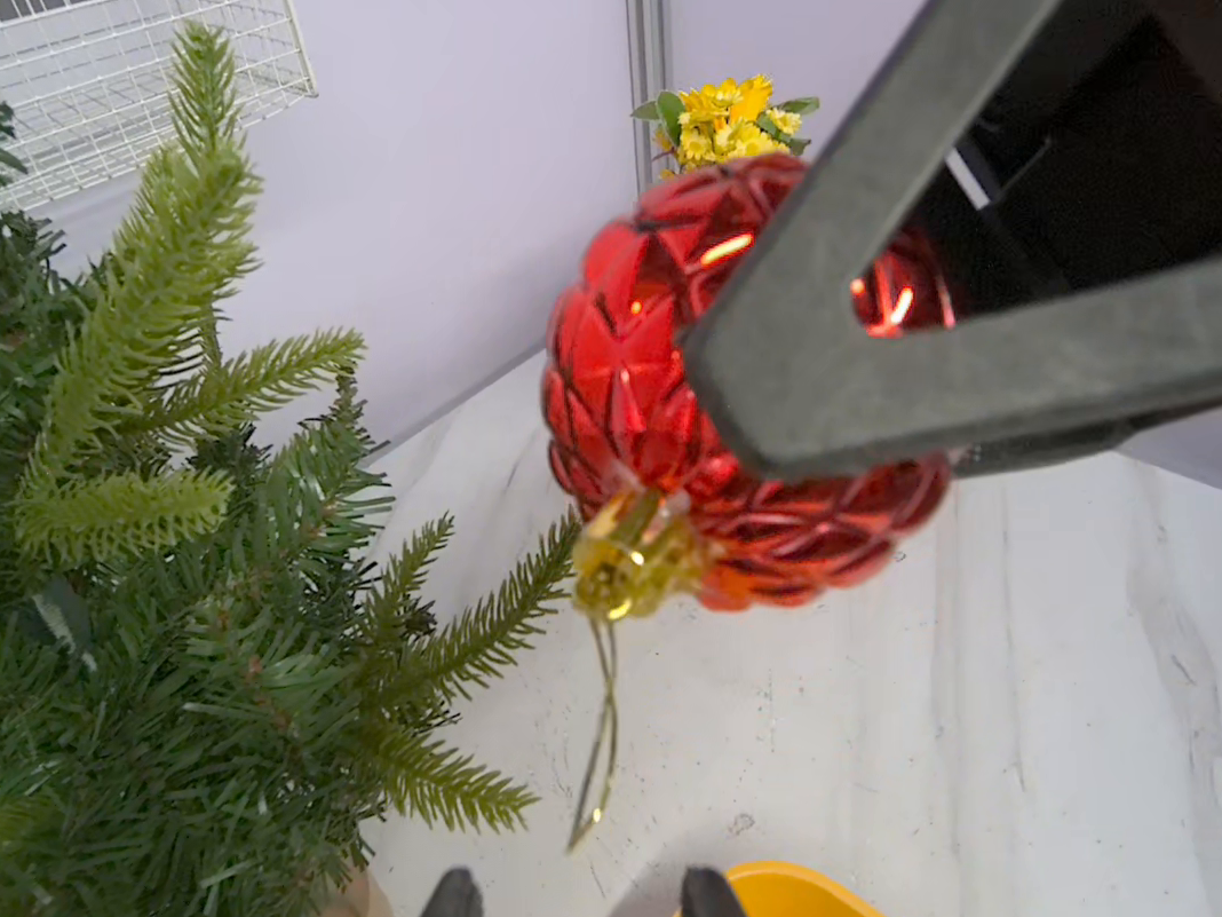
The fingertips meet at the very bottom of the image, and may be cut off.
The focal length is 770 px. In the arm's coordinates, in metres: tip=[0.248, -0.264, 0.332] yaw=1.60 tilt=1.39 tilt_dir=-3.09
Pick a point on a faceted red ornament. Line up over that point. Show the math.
Faceted red ornament: at (796, 535)
Spot straight below the gripper: below the image
Gap right in the image: about 0.028 m
Gap up in the image: about 0.025 m
Image right, in the arm's axes = (cos(yaw), sin(yaw)) = (cos(1.60), sin(1.60)) = (-0.029, 1.000)
Image up, in the arm's axes = (-sin(yaw), cos(yaw)) = (-1.000, -0.029)
Move = gap right * image right + gap up * image up = 0.028 * (-0.029, 1.000) + 0.025 * (-1.000, -0.029) = (-0.026, 0.027) m
Target = tip + move = (0.248, -0.264) + (-0.026, 0.027) = (0.222, -0.237) m
Length of the move = sqrt((-0.026)^2 + 0.027^2) = 0.037 m
Lined up before the move (within 0.02 m)? 0.037 >= 0.02, so no
